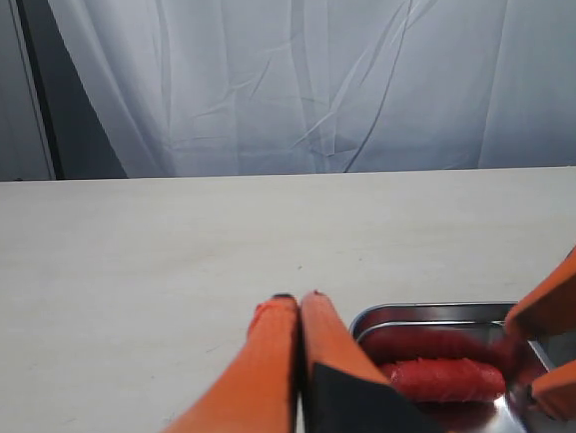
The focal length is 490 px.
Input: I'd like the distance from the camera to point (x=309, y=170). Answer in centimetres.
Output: 79.7 cm
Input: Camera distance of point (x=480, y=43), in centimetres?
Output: 71.6 cm
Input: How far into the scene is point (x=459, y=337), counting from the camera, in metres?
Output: 0.350 m
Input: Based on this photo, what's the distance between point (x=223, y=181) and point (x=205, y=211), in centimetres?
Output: 8.6 cm
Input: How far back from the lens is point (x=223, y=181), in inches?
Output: 26.3 in
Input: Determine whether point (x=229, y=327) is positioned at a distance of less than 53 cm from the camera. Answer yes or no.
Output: Yes
